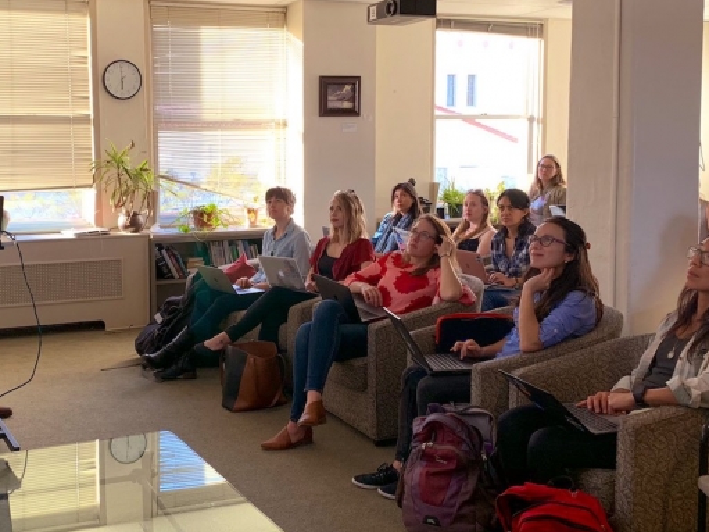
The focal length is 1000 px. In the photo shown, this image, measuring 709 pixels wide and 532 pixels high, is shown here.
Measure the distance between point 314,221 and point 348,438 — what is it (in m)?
3.29

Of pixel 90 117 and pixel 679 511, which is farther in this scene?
pixel 90 117

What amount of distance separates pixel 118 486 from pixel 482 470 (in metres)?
1.27

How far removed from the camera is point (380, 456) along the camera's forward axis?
460cm

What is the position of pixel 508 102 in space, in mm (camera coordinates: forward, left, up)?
(9129, -1396, 1486)

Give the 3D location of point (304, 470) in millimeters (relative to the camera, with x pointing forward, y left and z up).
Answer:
(4418, 221, -900)

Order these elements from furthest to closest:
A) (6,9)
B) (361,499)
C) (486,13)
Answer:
(486,13) → (6,9) → (361,499)

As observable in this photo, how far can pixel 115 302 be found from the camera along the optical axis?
24.2 feet

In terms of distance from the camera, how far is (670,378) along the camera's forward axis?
3.37 metres

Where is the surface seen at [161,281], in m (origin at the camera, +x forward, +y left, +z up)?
(7.48, 1.45, -0.11)

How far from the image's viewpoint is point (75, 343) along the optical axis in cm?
699

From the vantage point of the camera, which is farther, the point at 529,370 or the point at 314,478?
the point at 314,478

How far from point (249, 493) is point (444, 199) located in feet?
16.1

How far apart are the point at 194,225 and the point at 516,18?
3.48 m

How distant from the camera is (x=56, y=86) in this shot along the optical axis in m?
7.42

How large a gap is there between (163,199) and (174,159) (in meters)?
0.33

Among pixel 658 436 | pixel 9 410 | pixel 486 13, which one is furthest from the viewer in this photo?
pixel 486 13

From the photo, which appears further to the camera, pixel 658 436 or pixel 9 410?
pixel 9 410

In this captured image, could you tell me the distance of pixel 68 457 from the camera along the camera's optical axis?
369 cm

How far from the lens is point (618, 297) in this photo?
4443 mm

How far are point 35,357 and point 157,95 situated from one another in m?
2.35

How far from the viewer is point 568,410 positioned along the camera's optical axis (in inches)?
131

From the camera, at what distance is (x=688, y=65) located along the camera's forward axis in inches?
174
